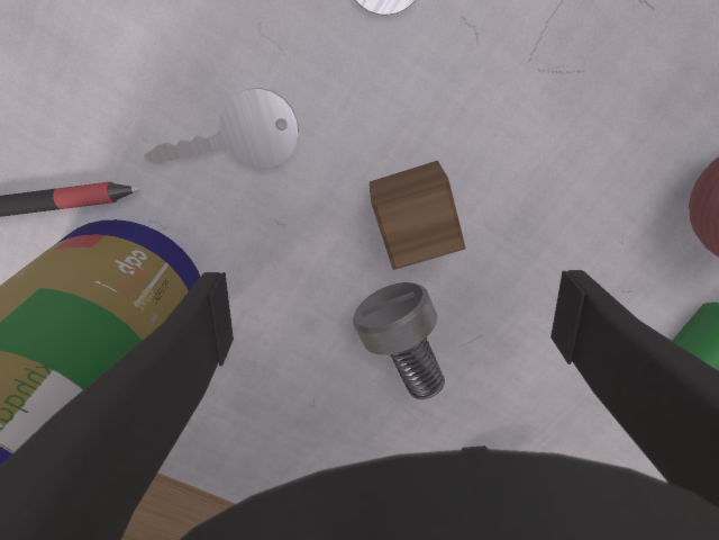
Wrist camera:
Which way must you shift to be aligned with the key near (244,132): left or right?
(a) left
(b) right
a
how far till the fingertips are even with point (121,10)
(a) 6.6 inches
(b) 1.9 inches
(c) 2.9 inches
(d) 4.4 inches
b
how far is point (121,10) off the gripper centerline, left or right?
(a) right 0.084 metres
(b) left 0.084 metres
b
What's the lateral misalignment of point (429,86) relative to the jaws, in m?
right 0.014 metres
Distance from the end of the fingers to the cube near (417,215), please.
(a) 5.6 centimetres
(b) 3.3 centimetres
b
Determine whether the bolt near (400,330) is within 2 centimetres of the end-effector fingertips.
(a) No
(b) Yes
a
